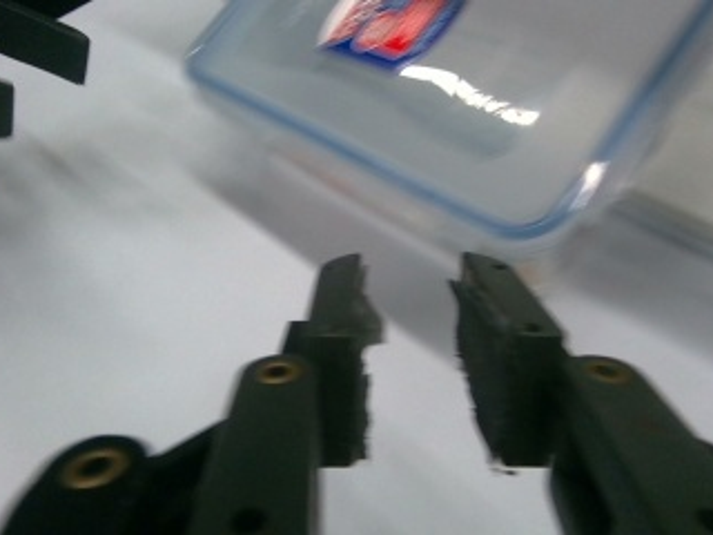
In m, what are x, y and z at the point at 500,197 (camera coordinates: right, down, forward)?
(0.045, -0.022, 0.151)

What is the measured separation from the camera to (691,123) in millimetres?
214

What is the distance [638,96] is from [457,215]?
65 millimetres

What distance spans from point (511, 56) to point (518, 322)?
0.395 ft

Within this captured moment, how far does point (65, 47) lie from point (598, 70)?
231 millimetres

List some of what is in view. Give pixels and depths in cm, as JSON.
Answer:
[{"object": "container", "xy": [524, 168], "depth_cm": 15.1}]

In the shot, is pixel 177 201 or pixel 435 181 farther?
pixel 177 201

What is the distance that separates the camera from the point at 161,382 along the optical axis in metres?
0.209

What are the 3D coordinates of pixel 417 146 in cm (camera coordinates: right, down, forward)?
(2.1, -4.2, 16.7)

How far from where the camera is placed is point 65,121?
33.1 centimetres

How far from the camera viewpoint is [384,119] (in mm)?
175

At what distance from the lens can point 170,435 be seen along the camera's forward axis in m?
0.194

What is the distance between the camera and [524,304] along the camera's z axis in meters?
0.084

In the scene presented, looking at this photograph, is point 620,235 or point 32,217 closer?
point 620,235

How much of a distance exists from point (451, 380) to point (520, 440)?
0.108 m

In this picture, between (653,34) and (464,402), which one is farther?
(464,402)

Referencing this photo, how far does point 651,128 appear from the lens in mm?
150

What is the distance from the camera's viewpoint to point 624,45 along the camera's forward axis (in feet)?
0.497
